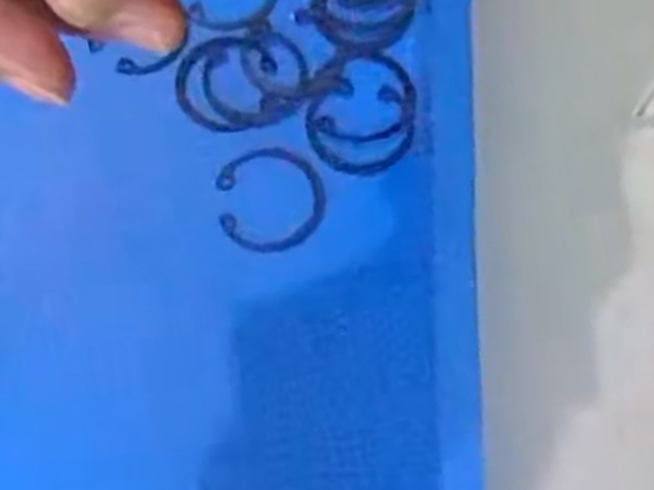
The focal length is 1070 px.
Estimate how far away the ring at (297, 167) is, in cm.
35.1
